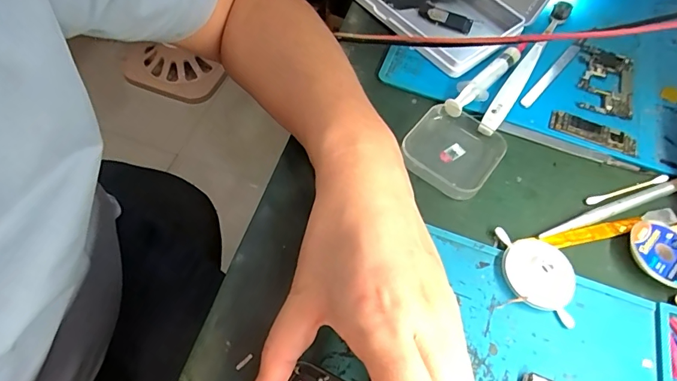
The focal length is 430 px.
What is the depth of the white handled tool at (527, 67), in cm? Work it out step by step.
Opposite edges: (566, 1), (483, 134)
Real size parallel to the image plane ~ 12.7 cm
Size in the image = sqrt((566 - 483)**2 + (134 - 1)**2) = 157 px
Depth = focal length * real size / size in the image = 430 * 12.7 / 157 = 34.8 cm
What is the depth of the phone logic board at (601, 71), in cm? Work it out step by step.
Opposite edges: (605, 50), (605, 114)
Real size parallel to the image plane ~ 5.4 cm
Size in the image = 114 - 50 = 64 px
Depth = focal length * real size / size in the image = 430 * 5.4 / 64 = 36.3 cm
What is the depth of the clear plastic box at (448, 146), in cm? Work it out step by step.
Opposite edges: (414, 125), (489, 175)
Real size parallel to the image plane ~ 6.4 cm
Size in the image = sqrt((489 - 414)**2 + (175 - 125)**2) = 90 px
Depth = focal length * real size / size in the image = 430 * 6.4 / 90 = 30.6 cm
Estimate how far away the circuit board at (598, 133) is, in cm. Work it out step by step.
Opposite edges: (550, 117), (636, 147)
Real size parallel to the image plane ~ 6.9 cm
Size in the image = sqrt((636 - 550)**2 + (147 - 117)**2) = 91 px
Depth = focal length * real size / size in the image = 430 * 6.9 / 91 = 32.6 cm
